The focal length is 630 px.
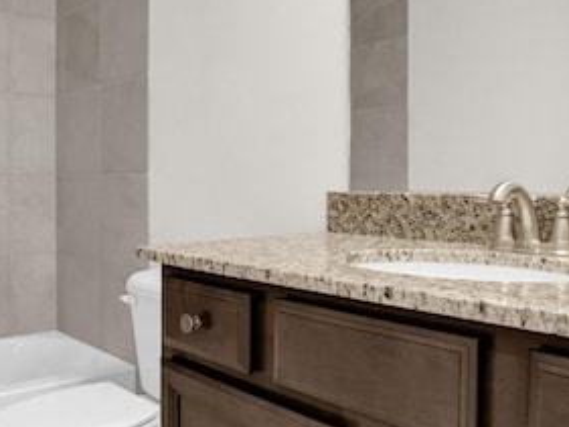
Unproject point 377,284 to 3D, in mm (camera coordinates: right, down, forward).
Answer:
(112, 87, 800)

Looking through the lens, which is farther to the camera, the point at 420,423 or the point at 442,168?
the point at 442,168

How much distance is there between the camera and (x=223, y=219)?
192cm

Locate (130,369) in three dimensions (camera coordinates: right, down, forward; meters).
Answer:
(-0.58, 0.58, 2.34)

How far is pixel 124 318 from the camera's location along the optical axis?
2404 millimetres

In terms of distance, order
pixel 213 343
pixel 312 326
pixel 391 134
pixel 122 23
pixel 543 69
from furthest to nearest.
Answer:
pixel 122 23, pixel 391 134, pixel 543 69, pixel 213 343, pixel 312 326

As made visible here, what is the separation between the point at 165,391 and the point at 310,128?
79 centimetres

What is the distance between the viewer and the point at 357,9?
1530 mm

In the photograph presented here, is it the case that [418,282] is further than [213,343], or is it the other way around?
[213,343]

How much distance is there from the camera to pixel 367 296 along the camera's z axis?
31.6 inches

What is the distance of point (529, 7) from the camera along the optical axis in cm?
126

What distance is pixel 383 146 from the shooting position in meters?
1.49

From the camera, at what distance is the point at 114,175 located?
7.90ft

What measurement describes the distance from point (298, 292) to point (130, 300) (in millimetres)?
1018

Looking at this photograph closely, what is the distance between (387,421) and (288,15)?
118 centimetres

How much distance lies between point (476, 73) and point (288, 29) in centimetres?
55

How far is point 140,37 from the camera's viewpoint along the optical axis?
2.25 m

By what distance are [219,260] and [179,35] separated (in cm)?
127

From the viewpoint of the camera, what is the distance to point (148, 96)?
87.2 inches

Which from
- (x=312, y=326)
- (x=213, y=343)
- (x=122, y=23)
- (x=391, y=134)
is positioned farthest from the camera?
(x=122, y=23)

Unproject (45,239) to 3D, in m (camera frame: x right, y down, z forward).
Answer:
(-1.10, 0.12, 2.79)

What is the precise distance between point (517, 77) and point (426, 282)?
621 millimetres
